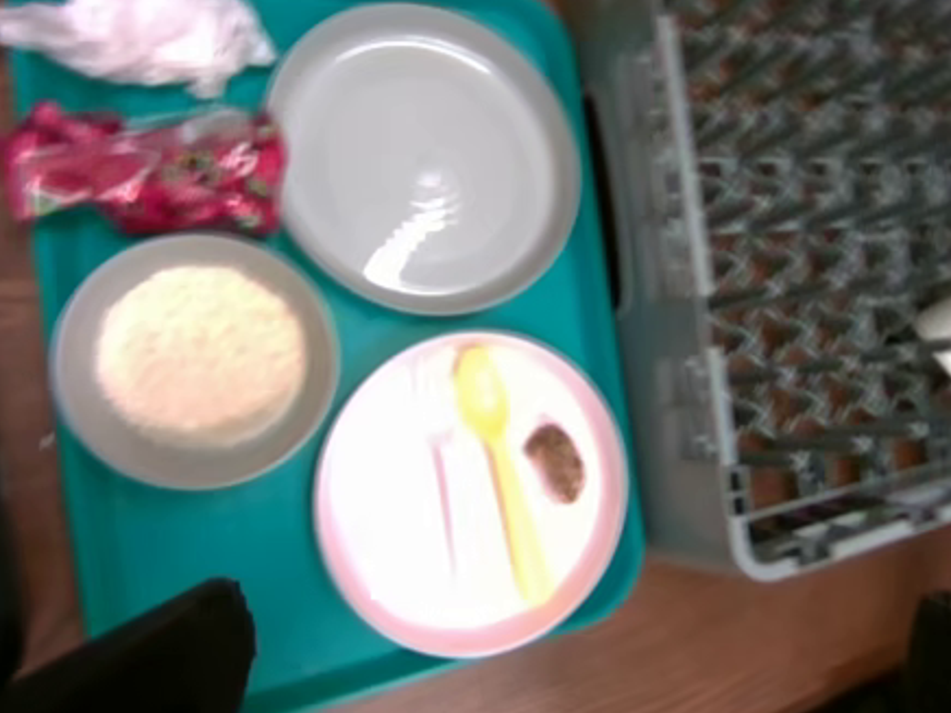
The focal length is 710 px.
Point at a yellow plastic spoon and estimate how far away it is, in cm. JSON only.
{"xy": [480, 389], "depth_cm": 42.8}
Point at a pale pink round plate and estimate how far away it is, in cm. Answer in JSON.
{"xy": [408, 513], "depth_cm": 41.0}
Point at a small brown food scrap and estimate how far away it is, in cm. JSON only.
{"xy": [552, 452], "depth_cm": 44.4}
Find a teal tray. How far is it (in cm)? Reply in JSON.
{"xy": [160, 539], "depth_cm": 35.9}
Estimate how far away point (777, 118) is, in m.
0.54
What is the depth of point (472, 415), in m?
0.43
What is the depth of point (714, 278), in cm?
51.2
